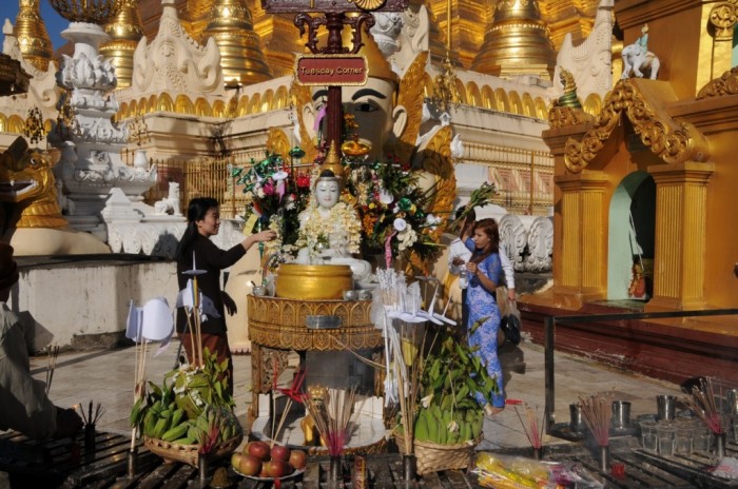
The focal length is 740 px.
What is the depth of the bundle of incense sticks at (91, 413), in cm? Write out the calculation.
Edge pixels: (74, 407), (105, 407)
Physical span ~ 15.3 cm
Span in the image = 105 - 74 = 31 px
Distance = focal length * physical span / span in the image = 740 * 15.3 / 31 = 365.2 cm
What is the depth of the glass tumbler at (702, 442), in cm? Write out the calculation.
Edge pixels: (703, 427), (703, 454)
Physical span ~ 13.6 cm
Span in the image = 454 - 427 = 27 px
Distance = focal length * physical span / span in the image = 740 * 13.6 / 27 = 372.7 cm
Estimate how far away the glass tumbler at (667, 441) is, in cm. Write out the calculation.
Edge pixels: (666, 422), (667, 456)
Physical span ~ 16.5 cm
Span in the image = sqrt((667 - 666)**2 + (456 - 422)**2) = 34 px
Distance = focal length * physical span / span in the image = 740 * 16.5 / 34 = 359.1 cm
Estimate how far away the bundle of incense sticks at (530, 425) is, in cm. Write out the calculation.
Edge pixels: (522, 402), (542, 446)
Physical span ~ 23.0 cm
Span in the image = sqrt((542 - 522)**2 + (446 - 402)**2) = 48 px
Distance = focal length * physical span / span in the image = 740 * 23.0 / 48 = 354.6 cm
